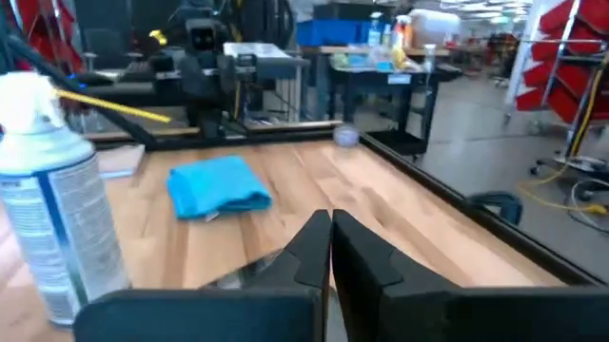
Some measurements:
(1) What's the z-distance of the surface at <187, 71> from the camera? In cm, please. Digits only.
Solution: 53.8
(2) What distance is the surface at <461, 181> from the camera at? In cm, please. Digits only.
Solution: 299.1
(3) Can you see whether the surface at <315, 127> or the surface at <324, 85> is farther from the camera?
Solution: surface at <324, 85>
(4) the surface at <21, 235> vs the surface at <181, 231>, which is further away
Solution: surface at <181, 231>
